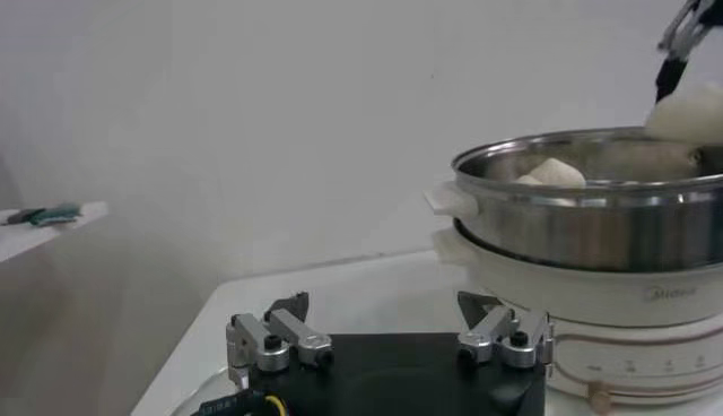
Input: Find the distance between the steamer at x=589, y=227 and the camera. Answer in mm. Roughly is fine. Format: JSON
Output: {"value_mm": 295}
Input: If you measured straight from the steamer at x=589, y=227 to the spot at x=623, y=165 with a ruler, what would you get, in mm? Roughly is fine. Format: JSON
Output: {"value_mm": 254}
Input: What distance separates the spot at x=623, y=165 from the camera, in mm? Roughly is fine. Format: JSON
Output: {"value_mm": 481}
Input: How far is the spot at x=177, y=208 located from the spot at x=642, y=354, in mm? Roughly is fine. Format: JSON
Output: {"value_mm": 717}
Input: depth of the spot at x=103, y=326
Answer in mm. Roughly is fine. Format: JSON
Output: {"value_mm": 762}
